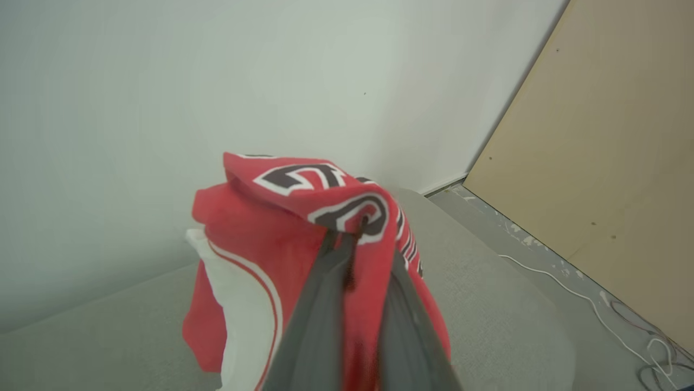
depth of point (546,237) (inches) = 42.0
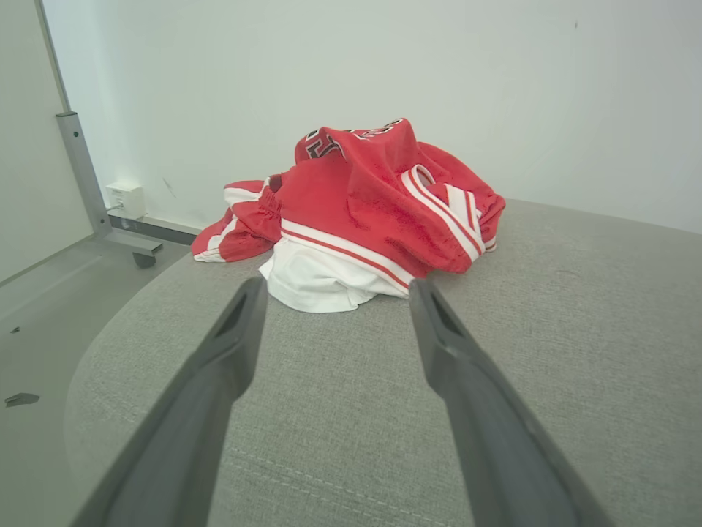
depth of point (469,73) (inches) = 26.0
